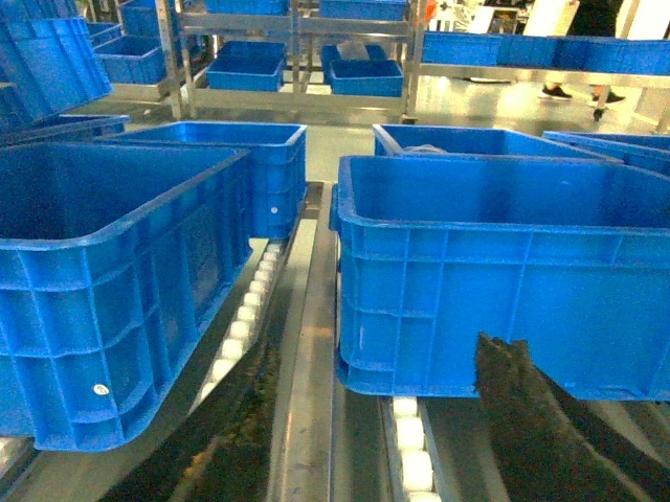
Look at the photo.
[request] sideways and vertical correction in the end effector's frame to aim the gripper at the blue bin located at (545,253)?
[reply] 5.7 in to the right; 3.5 in down
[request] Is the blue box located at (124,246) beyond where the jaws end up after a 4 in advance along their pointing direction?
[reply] Yes
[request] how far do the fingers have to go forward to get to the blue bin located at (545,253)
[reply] ~7.9 in
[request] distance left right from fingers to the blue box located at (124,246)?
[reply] 6.3 in to the left
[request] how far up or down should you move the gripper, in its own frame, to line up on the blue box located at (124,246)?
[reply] 2.8 in down
